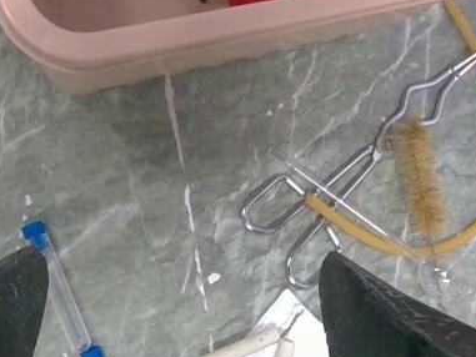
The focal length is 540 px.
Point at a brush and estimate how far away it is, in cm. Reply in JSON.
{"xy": [416, 169], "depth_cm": 39.0}
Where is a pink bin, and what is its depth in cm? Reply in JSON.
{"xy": [100, 11], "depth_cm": 35.2}
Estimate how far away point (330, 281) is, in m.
0.137
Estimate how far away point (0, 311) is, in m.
0.115
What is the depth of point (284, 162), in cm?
38.0
